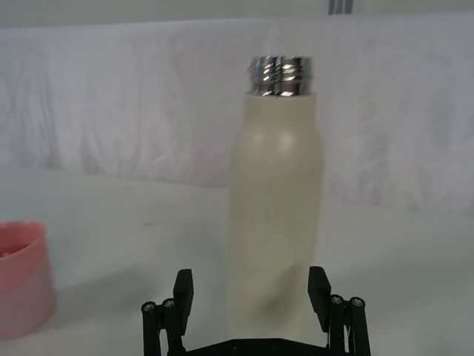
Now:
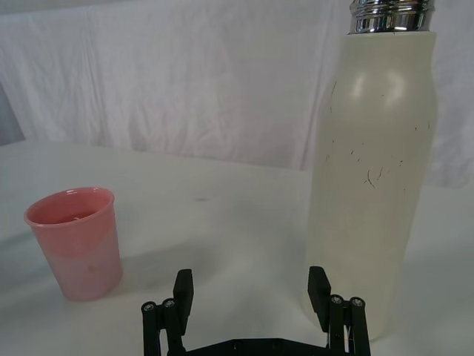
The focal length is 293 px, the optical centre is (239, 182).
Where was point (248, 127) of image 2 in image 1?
[199, 151]
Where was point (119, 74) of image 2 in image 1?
[70, 96]
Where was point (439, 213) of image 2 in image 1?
[366, 233]
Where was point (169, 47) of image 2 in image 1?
[120, 72]
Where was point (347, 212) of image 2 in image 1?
[255, 246]
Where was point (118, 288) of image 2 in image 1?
[51, 322]
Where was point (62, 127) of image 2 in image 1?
[7, 147]
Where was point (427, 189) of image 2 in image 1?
[360, 210]
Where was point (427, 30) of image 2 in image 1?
[308, 94]
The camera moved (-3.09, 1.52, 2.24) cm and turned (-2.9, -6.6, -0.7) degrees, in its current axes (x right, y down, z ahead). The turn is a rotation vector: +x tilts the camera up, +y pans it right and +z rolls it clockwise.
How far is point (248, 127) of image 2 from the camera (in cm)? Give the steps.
In image 1: (199, 151)
Lens distortion: small
With the camera's turn undone = (199, 151) rotated by (2.9, 6.6, 0.7) degrees = (233, 136)
Parallax in x = 233 − 248 = -15 px
Pixels from centre = 233 − 239 = -6 px
Depth = (focal length × move right − pixels from centre × move ahead) / parallax = (293 × (-3.09) − (-6) × 2.24) / (-15) = (-905.37 − (-13.44)) / (-15) = -891.93 / (-15) = 59.5 cm
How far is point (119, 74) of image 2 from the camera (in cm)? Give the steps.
In image 1: (70, 96)
Lens distortion: small
With the camera's turn undone = (70, 96) rotated by (2.9, 6.6, 0.7) degrees = (111, 83)
Parallax in y = 83 − 74 = 9 px, too small to triangulate
Depth ≈ 67.8 cm
